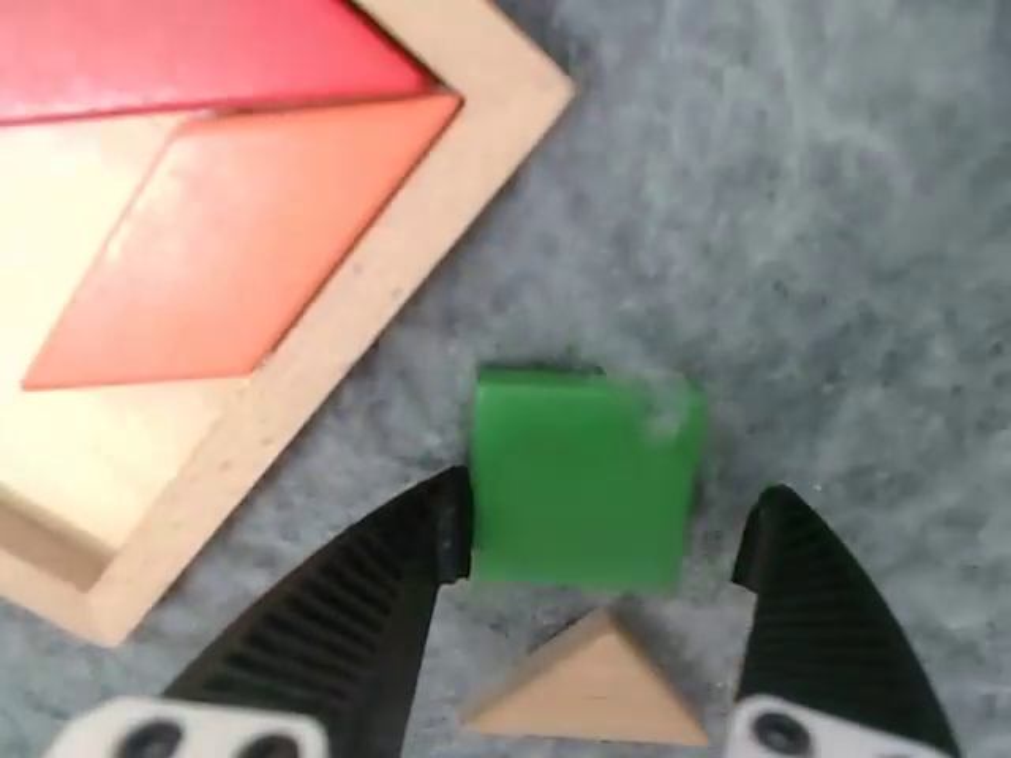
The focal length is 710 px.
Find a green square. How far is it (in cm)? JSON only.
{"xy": [583, 477], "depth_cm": 11.4}
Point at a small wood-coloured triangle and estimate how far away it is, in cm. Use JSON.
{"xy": [586, 687], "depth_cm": 13.1}
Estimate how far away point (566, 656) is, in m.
0.131
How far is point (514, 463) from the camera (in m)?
0.113
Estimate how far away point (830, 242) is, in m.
0.106
